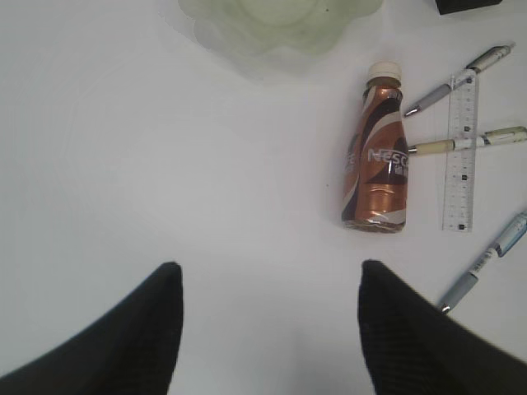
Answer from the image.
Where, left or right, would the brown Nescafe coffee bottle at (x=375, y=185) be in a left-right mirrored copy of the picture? left
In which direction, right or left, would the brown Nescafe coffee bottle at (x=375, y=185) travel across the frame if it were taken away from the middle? right
